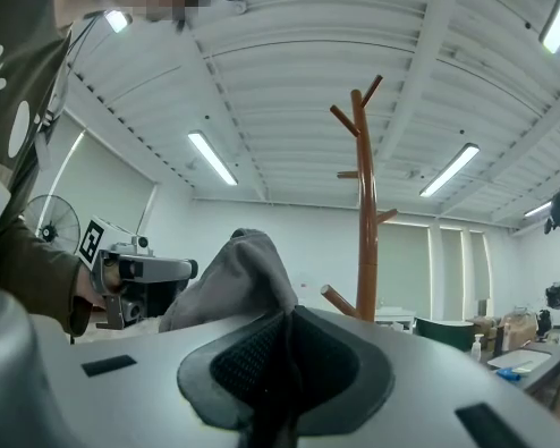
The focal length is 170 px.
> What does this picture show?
A wide, low view from a gripper shows a grey cloth on a pale surface and a brown wooden rack with pegs, in a white room with strip lights on the ceiling.
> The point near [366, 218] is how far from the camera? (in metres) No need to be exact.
Looking through the camera, the point near [366, 218] is about 0.3m away.
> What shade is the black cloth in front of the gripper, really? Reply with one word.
Grey
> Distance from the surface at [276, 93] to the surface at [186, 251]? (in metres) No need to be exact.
The real-world distance between the surface at [186, 251] and the surface at [276, 93] is approximately 3.7m.
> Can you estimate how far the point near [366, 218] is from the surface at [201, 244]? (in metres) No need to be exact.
The surface at [201, 244] and the point near [366, 218] are 4.0m apart.
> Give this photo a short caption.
Gripper facing a grey cloth and wooden rack
